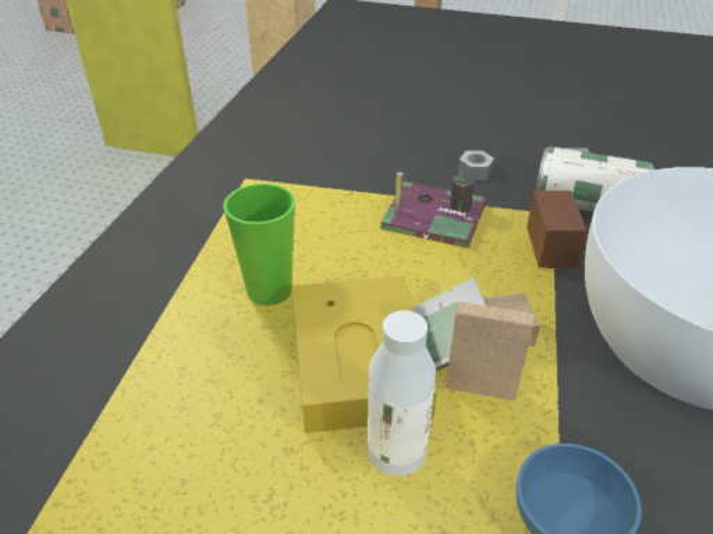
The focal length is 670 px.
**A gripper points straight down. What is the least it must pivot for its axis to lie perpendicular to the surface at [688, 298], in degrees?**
0

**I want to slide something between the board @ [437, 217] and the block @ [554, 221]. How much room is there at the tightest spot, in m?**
0.054

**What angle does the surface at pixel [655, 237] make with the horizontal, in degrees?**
67

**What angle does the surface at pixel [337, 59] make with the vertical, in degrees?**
90

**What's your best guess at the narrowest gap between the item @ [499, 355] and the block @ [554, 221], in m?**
0.173

